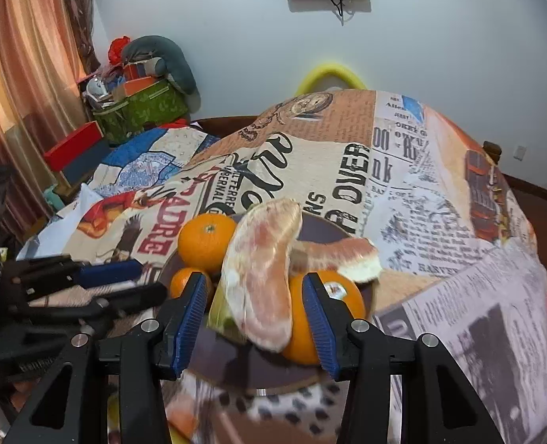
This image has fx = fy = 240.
depth reading for point (378, 244) = 238 mm
depth reading for point (155, 89) = 1235 mm
depth reading for point (182, 416) = 134 mm
depth reading for point (212, 343) = 175 mm
